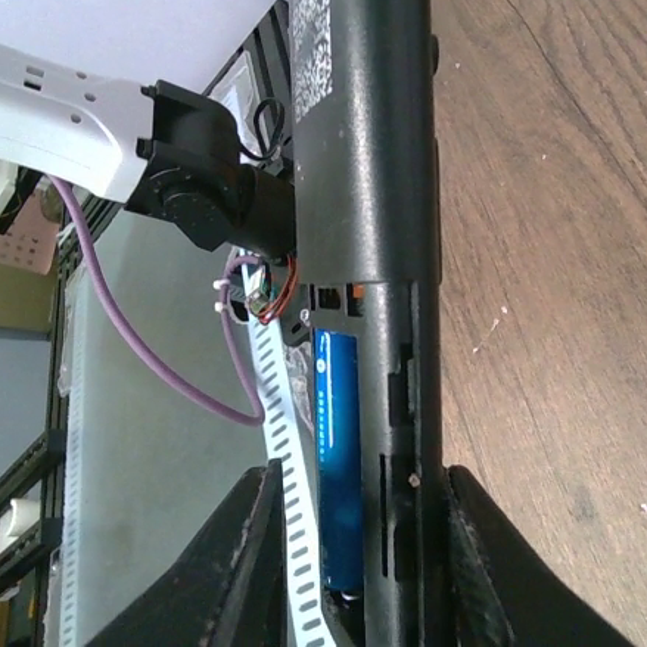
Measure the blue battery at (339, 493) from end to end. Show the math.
True span: about 3.8 cm
Edge pixels: (335, 333), (342, 591)
Span in the image = sqrt((342 - 335)^2 + (591 - 333)^2) = 258 px
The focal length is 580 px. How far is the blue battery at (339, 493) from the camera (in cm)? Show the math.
Depth = focal length * true span / span in the image = 580 * 3.8 / 258 = 8.5 cm
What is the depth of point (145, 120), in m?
0.354
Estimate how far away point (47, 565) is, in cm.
66.4
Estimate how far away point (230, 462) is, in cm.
46.7
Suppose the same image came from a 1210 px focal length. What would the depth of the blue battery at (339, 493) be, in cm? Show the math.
Depth = focal length * true span / span in the image = 1210 * 3.8 / 258 = 17.8 cm
